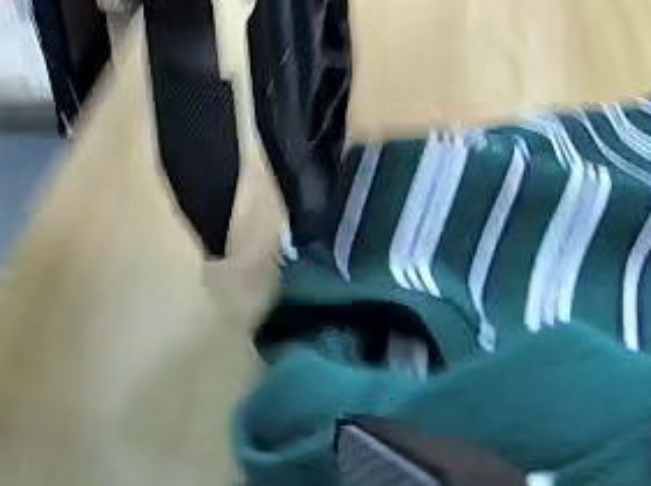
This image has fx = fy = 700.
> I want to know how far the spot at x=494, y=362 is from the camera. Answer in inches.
Depth: 6.1 inches.
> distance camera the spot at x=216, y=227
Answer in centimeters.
It's about 21.8 centimeters away.
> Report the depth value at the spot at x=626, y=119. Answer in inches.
It's roughly 11.4 inches from the lens.
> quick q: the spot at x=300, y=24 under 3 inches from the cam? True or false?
false
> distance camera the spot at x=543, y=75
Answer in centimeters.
Depth: 32.7 centimeters.
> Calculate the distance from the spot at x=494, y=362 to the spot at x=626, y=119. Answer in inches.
roughly 6.4 inches
